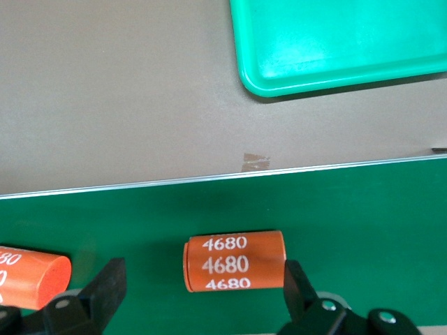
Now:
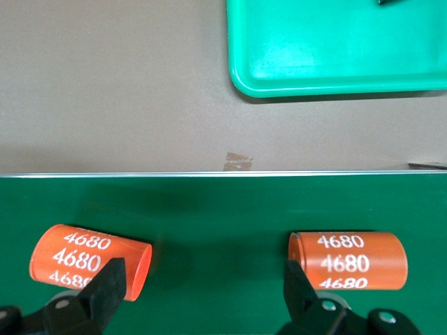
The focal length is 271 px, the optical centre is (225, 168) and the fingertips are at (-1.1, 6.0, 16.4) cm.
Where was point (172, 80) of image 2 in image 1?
[184, 88]
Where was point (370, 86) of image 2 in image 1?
[383, 74]
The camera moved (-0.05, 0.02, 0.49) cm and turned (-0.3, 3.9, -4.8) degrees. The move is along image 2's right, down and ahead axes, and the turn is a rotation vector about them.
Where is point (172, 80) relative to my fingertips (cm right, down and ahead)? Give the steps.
Same point in image 1: (184, 88)
Lens distortion: small
With the camera's turn undone = (184, 88) rotated by (0.3, -3.9, 4.8) degrees = (172, 82)
Disparity in y = 82 - 80 = 2 px, too small to triangulate
Estimated depth ≈ 29.2 cm
Right of the camera = (x - centre x) · depth / focal length = (172 - 225) · 29.2 / 271 = -5.7 cm
Down from the camera = (y - centre y) · depth / focal length = (80 - 168) · 29.2 / 271 = -9.5 cm
Offset = (right, down, depth) - fingertips = (-5.7, -9.5, 29.2) - (-1.1, 6.0, 16.4) = (-4.6, -15.5, 12.8) cm
Between the fingers? no
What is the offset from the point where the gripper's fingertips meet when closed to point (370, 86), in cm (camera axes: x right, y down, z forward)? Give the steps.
Same point in image 1: (383, 74)
Lens distortion: small
With the camera's turn undone = (383, 74) rotated by (0.3, -3.9, 4.8) degrees = (366, 88)
Disparity in x = 366 - 370 = -4 px, too small to triangulate
Estimated depth ≈ 26.7 cm
Right of the camera ≈ 14.5 cm
Down from the camera ≈ -8.1 cm
Offset = (right, down, depth) - fingertips = (14.5, -8.1, 26.7) - (-1.1, 6.0, 16.4) = (15.6, -14.1, 10.3) cm
Between the fingers? no
